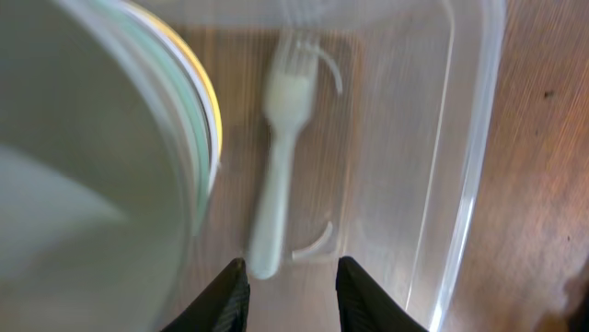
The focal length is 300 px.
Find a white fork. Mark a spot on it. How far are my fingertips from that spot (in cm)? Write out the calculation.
Where the fingertips would meet: at (292, 272), depth ≈ 9.5 cm
White fork: at (291, 79), depth ≈ 17.8 cm
Ahead = object depth - fingertip depth = 17.8 - 9.5 = 8.3 cm
Right of the fingertips ≈ -0.2 cm
Down from the fingertips ≈ -8.5 cm
Distance = sqrt(ahead^2 + right^2 + down^2) = sqrt(8.3^2 + (-0.2)^2 + (-8.5)^2) = 11.9 cm
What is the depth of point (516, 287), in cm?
24.9
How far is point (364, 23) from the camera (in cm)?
17.0
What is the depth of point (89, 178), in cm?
18.9
